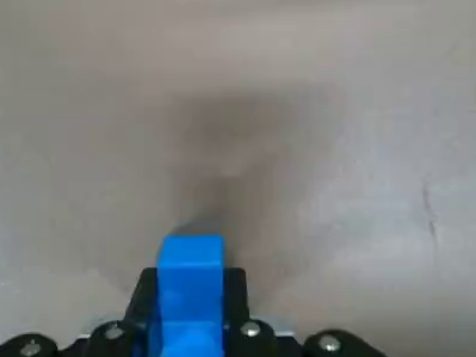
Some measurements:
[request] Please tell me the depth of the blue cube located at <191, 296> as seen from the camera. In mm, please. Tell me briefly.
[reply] The camera is 135 millimeters from the blue cube located at <191, 296>.
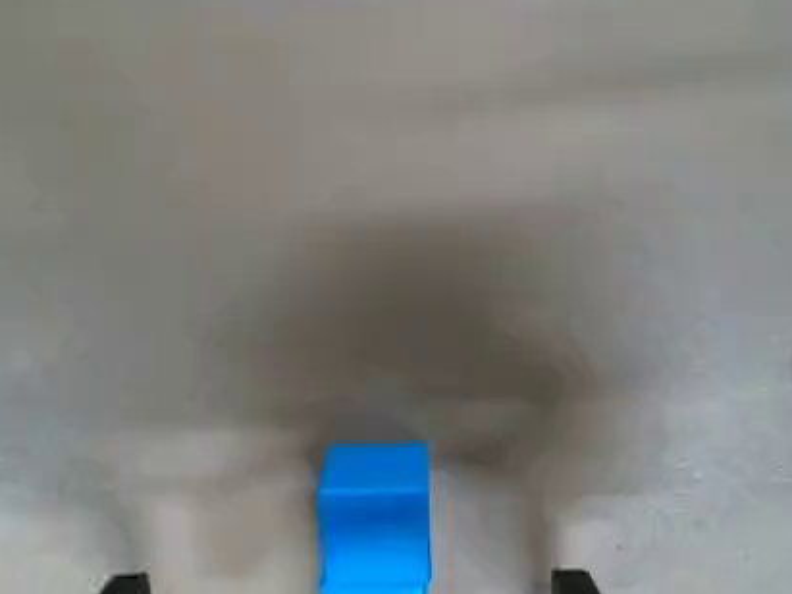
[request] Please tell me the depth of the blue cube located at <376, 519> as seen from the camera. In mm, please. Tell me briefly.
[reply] The camera is 129 millimeters from the blue cube located at <376, 519>.
